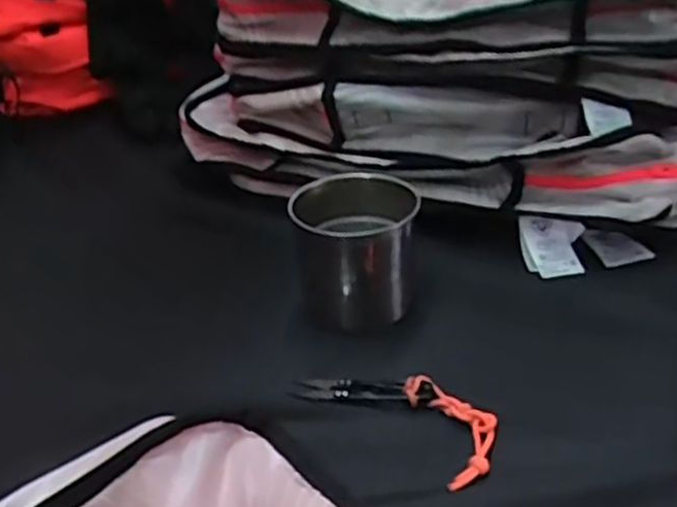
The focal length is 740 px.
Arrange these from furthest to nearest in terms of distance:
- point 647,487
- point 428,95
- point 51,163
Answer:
point 51,163 → point 428,95 → point 647,487

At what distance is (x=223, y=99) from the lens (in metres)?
0.802

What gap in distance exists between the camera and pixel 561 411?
0.494m

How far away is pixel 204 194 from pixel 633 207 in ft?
1.458

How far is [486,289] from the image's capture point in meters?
0.627

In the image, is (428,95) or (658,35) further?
(428,95)

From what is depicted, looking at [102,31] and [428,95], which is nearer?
[428,95]

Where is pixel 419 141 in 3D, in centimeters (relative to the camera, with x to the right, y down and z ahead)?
(8.2, -11.3, 74.4)

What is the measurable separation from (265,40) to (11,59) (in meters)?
0.417

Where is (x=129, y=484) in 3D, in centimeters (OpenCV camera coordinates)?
(-10.4, 11.5, 37.1)

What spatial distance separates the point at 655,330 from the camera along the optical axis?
0.582 metres

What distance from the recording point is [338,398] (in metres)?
0.518

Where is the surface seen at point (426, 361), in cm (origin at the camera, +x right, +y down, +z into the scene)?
(7.1, 8.7, 59.7)

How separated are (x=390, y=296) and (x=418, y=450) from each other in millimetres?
149

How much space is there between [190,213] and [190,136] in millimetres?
84

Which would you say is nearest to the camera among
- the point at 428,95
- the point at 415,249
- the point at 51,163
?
the point at 415,249

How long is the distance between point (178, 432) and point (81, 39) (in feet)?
2.521

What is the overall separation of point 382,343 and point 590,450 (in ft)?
0.649

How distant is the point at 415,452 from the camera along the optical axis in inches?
18.52

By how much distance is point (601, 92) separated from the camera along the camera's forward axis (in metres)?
0.661

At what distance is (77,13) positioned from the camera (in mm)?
990

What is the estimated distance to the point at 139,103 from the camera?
99.3 cm

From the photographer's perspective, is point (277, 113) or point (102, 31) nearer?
point (277, 113)
